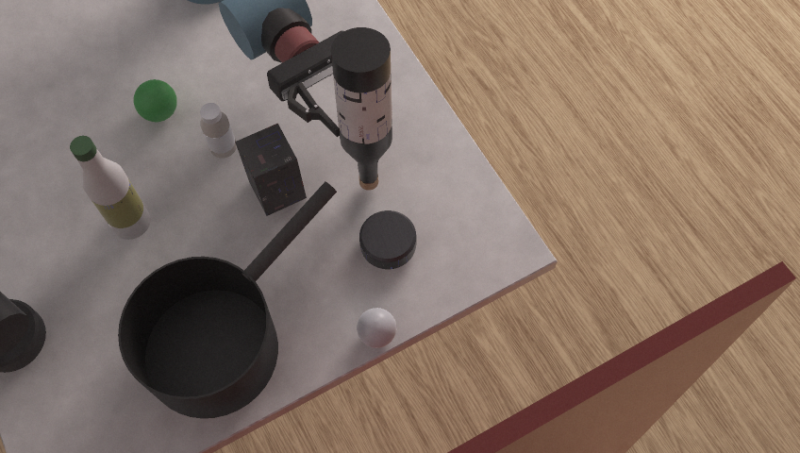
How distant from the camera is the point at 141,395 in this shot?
1293 mm

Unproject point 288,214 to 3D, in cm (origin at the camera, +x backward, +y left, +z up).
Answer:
(-141.2, 17.3, 1.8)

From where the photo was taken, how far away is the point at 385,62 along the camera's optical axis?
45.38 inches

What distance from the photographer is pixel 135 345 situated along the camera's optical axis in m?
1.272

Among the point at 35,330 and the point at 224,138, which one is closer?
the point at 35,330

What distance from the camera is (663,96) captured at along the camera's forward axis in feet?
7.342

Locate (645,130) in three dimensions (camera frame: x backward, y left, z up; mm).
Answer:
(-2197, -590, 230)

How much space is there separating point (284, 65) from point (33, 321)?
51.3cm

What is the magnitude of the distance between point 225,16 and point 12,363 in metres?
0.594

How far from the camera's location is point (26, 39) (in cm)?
156.7

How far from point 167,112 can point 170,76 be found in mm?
102

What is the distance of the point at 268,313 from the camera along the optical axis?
1.224m

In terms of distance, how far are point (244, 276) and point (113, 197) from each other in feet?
0.728

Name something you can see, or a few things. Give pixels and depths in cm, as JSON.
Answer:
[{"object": "box", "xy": [272, 169], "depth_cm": 130.7}, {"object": "bottle", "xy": [363, 98], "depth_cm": 118.7}]

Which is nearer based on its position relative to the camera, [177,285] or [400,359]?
[177,285]

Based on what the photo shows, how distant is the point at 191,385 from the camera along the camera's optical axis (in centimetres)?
129.4

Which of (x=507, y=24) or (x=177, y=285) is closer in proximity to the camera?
(x=177, y=285)

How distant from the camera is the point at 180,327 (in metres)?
1.332
